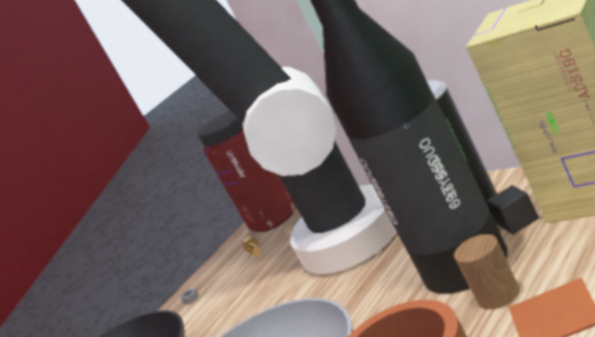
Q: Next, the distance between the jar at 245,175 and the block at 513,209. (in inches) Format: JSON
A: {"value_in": 13.2}
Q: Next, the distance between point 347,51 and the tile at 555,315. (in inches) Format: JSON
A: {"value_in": 9.5}
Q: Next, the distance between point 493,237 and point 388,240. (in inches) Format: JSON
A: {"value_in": 7.2}
